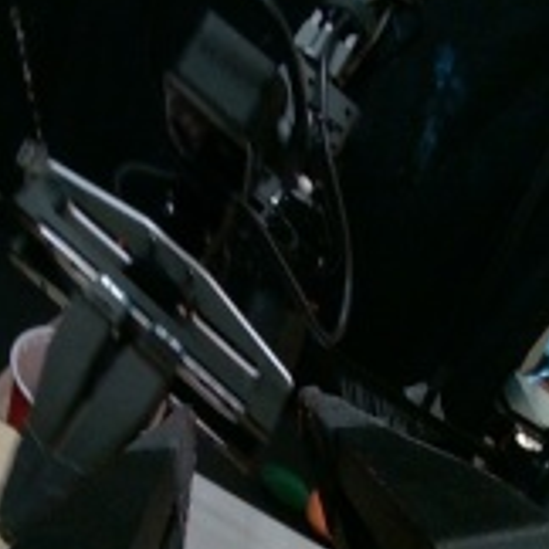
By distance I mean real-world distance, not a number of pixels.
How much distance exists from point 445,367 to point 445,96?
1.096 ft

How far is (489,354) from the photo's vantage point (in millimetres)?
907

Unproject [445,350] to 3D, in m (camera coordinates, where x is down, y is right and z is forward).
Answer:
(0.100, 0.293, 0.923)

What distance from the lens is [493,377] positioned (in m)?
0.908

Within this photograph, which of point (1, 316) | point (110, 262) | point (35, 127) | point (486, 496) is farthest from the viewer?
point (35, 127)

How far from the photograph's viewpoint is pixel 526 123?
2.768ft

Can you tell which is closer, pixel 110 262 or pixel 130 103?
pixel 110 262

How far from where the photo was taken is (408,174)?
2.855 ft

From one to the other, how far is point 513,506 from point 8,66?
2.570 feet

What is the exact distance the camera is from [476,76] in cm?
83.2

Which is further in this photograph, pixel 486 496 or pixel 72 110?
pixel 72 110

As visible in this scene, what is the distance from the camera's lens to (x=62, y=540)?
0.078m

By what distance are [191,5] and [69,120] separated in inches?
9.52

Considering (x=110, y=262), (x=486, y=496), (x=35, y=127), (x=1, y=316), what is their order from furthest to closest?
(x=35, y=127) > (x=1, y=316) > (x=110, y=262) > (x=486, y=496)

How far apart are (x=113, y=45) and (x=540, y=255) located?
73.3cm

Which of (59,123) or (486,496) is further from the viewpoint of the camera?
(59,123)

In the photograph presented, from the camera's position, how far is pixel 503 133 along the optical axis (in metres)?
0.851

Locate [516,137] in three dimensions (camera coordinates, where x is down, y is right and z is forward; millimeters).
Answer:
(-156, 370, 849)

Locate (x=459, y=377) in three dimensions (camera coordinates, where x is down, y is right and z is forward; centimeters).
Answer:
(13.5, 31.8, 92.6)

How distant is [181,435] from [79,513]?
4.0cm

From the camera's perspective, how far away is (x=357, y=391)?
807mm

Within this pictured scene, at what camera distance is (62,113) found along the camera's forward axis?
859 millimetres

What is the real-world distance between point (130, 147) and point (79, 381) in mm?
713
